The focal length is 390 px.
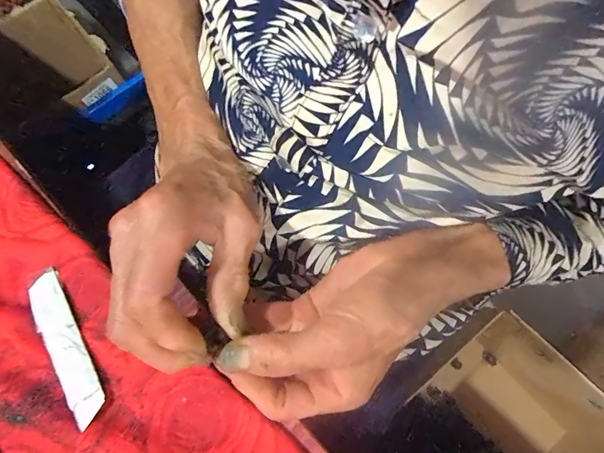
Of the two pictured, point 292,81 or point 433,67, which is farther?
point 292,81

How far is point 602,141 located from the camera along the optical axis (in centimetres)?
17.7

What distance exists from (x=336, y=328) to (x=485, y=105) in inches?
4.79

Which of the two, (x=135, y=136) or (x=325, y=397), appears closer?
(x=325, y=397)

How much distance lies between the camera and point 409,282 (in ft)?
0.652

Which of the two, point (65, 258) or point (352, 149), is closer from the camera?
point (352, 149)

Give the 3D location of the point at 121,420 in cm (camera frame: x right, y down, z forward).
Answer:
(-10.8, 11.6, 23.4)

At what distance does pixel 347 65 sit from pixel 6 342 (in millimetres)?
269

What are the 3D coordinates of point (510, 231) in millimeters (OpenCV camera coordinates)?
(126, 3, 236)

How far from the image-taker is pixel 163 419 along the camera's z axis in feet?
0.770

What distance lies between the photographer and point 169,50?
0.951 feet

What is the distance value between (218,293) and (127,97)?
57.5cm

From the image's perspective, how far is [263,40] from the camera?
206mm

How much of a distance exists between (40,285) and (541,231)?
0.322 m

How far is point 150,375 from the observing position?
23.9cm

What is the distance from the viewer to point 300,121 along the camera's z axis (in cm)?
20.4

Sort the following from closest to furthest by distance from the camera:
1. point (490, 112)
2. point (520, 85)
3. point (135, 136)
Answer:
point (520, 85) → point (490, 112) → point (135, 136)

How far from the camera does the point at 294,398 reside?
0.693 feet

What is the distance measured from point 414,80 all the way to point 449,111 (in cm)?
2.2

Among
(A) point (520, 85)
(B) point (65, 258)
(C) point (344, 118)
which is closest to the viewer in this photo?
(A) point (520, 85)

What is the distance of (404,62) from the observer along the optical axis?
0.597 feet

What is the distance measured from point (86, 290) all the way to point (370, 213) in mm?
194

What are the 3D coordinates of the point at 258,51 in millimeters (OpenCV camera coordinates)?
(-23, -92, 206)
